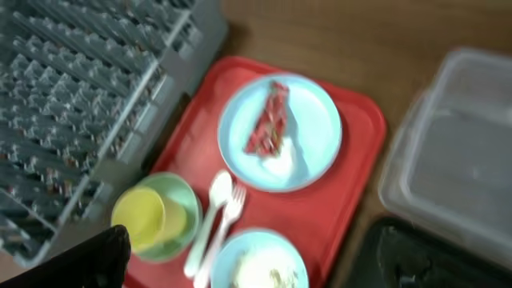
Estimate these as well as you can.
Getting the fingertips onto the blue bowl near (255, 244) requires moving 0.2 cm right, 19.6 cm down and 18.8 cm forward.
